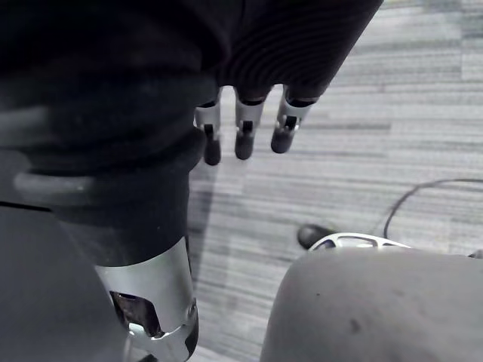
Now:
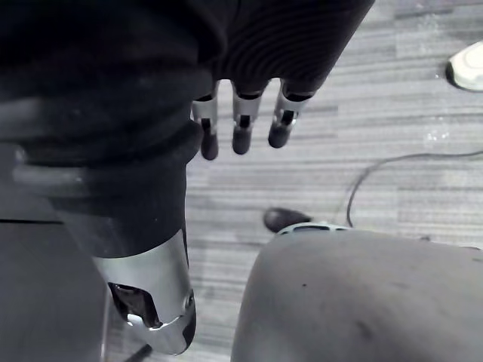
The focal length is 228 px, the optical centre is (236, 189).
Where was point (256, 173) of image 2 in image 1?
[293, 186]
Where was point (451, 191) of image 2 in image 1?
out of view
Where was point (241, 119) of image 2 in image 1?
moved
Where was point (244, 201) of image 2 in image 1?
[278, 214]
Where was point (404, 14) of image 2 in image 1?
[472, 34]
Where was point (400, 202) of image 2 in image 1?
[452, 235]
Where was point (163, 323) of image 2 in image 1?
on the gripper
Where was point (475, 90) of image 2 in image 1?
out of view
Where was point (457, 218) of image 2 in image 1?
out of view
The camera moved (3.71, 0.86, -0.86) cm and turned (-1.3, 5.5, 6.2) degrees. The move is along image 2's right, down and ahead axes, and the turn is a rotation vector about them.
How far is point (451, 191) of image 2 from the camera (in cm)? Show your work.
In image 1: out of view, so can't triangulate
Depth by eye ~ 51.2 cm
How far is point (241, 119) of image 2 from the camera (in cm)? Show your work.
In image 1: it moved, so can't triangulate
Depth by eye ~ 15.3 cm
